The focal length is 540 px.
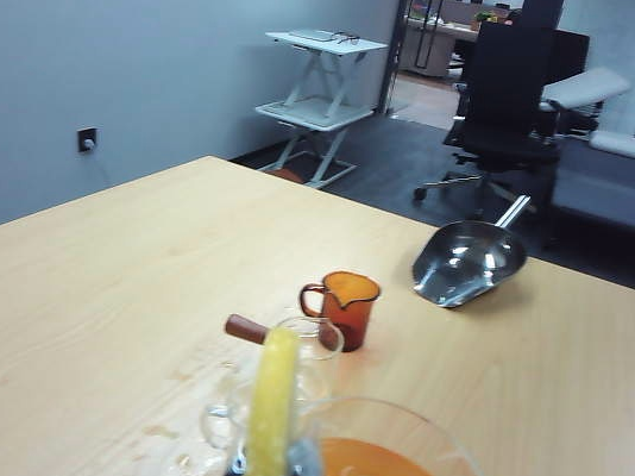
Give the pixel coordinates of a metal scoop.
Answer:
[467,261]

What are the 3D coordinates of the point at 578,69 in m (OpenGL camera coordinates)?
(1.818, 1.172, -3.784)

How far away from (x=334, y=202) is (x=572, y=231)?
2429 millimetres

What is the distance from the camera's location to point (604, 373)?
1.851 feet

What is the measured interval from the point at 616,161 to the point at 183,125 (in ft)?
8.622

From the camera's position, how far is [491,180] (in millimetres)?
3239

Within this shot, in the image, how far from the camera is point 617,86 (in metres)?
3.405

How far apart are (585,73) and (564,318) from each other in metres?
3.372

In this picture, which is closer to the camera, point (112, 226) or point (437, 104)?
point (112, 226)

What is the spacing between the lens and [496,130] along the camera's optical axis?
298.0 cm

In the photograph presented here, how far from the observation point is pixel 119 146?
2.324 meters

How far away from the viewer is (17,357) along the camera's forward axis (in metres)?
0.457

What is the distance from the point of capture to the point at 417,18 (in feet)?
17.148

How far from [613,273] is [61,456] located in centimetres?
268.9

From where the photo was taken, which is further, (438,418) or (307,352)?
(307,352)

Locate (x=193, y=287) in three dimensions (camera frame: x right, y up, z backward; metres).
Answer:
(-0.137, -0.054, -0.594)

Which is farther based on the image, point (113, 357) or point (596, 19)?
point (596, 19)

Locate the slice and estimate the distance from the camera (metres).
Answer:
[268,426], 0.088 metres

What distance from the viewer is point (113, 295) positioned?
55.8 cm
